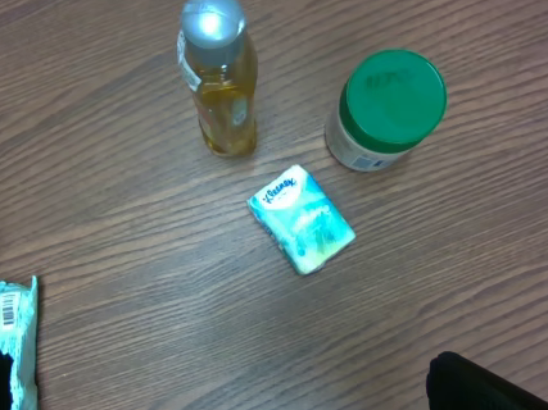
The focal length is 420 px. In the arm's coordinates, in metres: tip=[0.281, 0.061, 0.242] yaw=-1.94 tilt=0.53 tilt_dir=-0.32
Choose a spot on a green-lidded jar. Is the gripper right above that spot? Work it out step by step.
Green-lidded jar: at (389, 112)
Going straight down, the gripper lands at: (240, 294)
Error right in the image ≈ 0.097 m
Error up in the image ≈ 0.124 m
Image right, in the arm's axes = (cos(yaw), sin(yaw)) = (cos(-1.94), sin(-1.94)) = (-0.361, -0.933)
Image up, in the arm's axes = (-sin(yaw), cos(yaw)) = (0.933, -0.361)
Move = error right × image right + error up × image up = 0.097 × (-0.361, -0.933) + 0.124 × (0.933, -0.361) = (0.081, -0.135) m
Goal = tip + move = (0.281, 0.061) + (0.081, -0.135) = (0.362, -0.074) m
Length of the move = √(0.081² + (-0.135)²) = 0.157 m
Lined up (within 0.02 m)? 0.157 ≥ 0.02, so no
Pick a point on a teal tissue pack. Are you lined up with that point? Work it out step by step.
Teal tissue pack: at (294, 210)
Going straight down, the gripper lands at: (240, 294)
Error right in the image ≈ 0.042 m
Error up in the image ≈ 0.067 m
Image right, in the arm's axes = (cos(yaw), sin(yaw)) = (cos(-1.94), sin(-1.94)) = (-0.361, -0.933)
Image up, in the arm's axes = (-sin(yaw), cos(yaw)) = (0.933, -0.361)
Move = error right × image right + error up × image up = 0.042 × (-0.361, -0.933) + 0.067 × (0.933, -0.361) = (0.047, -0.063) m
Goal = tip + move = (0.281, 0.061) + (0.047, -0.063) = (0.328, -0.002) m
Length of the move = √(0.047² + (-0.063)²) = 0.079 m
Lined up (within 0.02 m)? 0.079 ≥ 0.02, so no
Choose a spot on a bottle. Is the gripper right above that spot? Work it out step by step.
Bottle: at (214, 46)
Going straight down, the gripper lands at: (240, 294)
Error right in the image ≈ -0.012 m
Error up in the image ≈ 0.131 m
Image right, in the arm's axes = (cos(yaw), sin(yaw)) = (cos(-1.94), sin(-1.94)) = (-0.361, -0.933)
Image up, in the arm's axes = (-sin(yaw), cos(yaw)) = (0.933, -0.361)
Move = error right × image right + error up × image up = -0.012 × (-0.361, -0.933) + 0.131 × (0.933, -0.361) = (0.127, -0.036) m
Goal = tip + move = (0.281, 0.061) + (0.127, -0.036) = (0.408, 0.025) m
Length of the move = √(0.127² + (-0.036)²) = 0.132 m
Lined up (within 0.02 m)? 0.132 ≥ 0.02, so no
